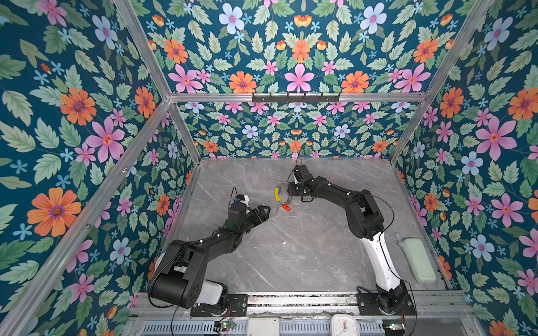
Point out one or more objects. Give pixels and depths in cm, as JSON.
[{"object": "black hook rail", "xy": [305, 99], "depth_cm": 93.4}, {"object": "aluminium base rail", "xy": [258, 305], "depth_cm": 76.7}]
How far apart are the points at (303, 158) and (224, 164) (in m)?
0.471
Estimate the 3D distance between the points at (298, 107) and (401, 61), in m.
0.465
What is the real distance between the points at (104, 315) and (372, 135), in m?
1.343
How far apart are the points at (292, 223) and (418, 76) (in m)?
0.852
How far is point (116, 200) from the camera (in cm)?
70.4
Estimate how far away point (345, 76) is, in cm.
88.8
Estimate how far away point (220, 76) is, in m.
0.886
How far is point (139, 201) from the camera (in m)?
0.808
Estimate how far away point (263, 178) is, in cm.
114.4
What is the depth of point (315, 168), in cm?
121.6
